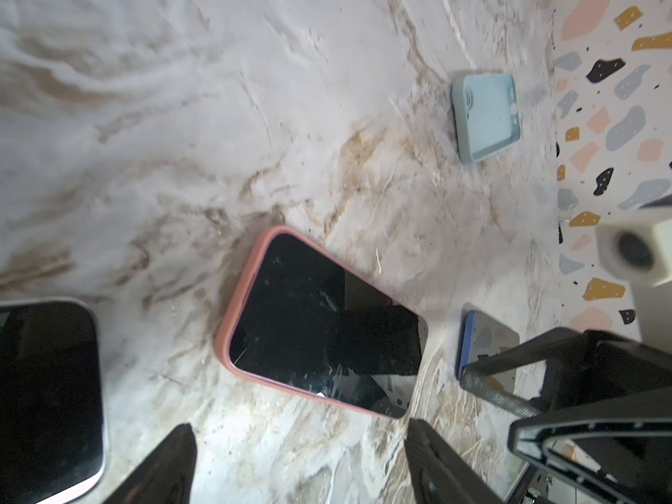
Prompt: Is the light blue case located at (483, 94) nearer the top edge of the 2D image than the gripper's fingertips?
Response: yes

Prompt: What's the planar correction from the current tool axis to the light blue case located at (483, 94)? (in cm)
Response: 19.9 right / 10.7 up

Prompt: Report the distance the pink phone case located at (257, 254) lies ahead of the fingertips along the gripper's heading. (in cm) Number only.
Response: 7.4

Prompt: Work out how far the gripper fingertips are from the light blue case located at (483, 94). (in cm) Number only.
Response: 37.3

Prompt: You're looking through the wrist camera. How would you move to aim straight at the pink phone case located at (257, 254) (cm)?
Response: 2.1 left / 3.0 up

